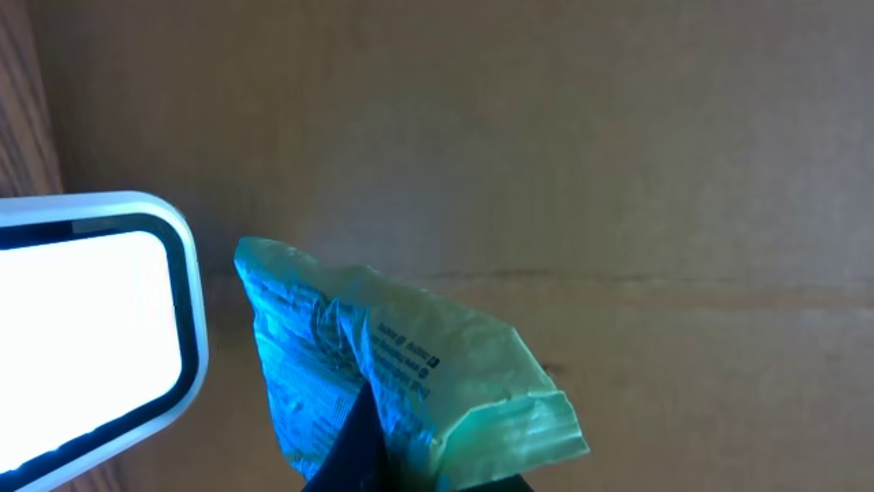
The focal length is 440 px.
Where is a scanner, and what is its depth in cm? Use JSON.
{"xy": [83, 328], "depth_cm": 13.5}
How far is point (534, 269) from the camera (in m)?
0.195
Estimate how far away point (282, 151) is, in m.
0.205
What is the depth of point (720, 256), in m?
0.182
